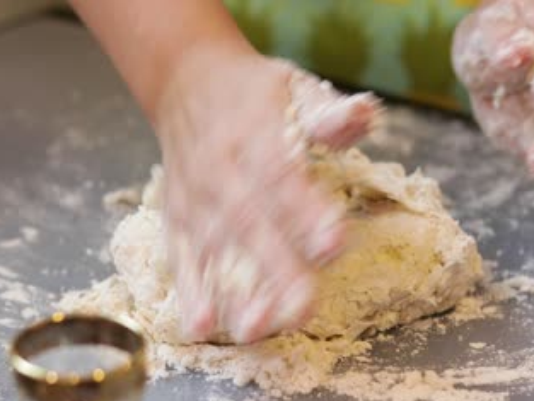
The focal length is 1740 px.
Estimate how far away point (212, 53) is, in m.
0.95
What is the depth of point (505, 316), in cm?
98.4
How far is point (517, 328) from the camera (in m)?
0.97
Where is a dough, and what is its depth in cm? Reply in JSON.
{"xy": [352, 285], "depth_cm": 95.4}
